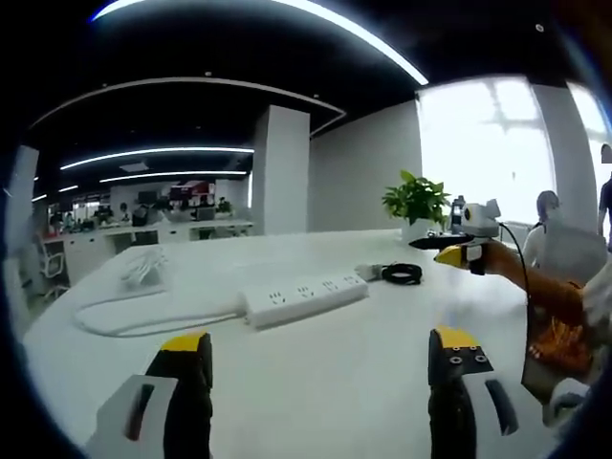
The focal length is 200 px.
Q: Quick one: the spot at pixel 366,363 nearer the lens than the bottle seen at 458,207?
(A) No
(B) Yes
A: (B)
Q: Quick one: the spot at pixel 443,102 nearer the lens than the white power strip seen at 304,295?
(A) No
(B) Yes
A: (A)
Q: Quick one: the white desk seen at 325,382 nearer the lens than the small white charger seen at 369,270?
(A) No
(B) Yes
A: (B)
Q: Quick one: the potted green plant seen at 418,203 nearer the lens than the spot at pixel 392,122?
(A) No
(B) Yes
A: (B)
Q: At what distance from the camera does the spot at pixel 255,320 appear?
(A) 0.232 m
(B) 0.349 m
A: (A)
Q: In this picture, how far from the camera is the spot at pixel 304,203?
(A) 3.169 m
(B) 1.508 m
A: (A)
